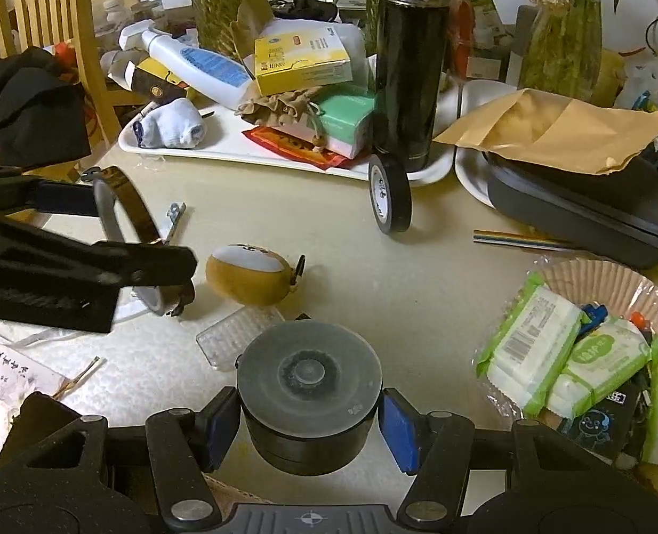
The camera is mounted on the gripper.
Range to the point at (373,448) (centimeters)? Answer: Around 25.5cm.
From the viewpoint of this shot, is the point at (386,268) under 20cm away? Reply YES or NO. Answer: NO
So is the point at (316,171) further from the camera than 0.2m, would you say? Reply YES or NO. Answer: YES
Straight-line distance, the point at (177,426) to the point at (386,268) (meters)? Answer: I get 0.279m.
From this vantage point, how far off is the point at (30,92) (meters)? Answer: Its depth is about 0.532m.
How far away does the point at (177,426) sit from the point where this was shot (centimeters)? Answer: Its depth is about 8.8cm.
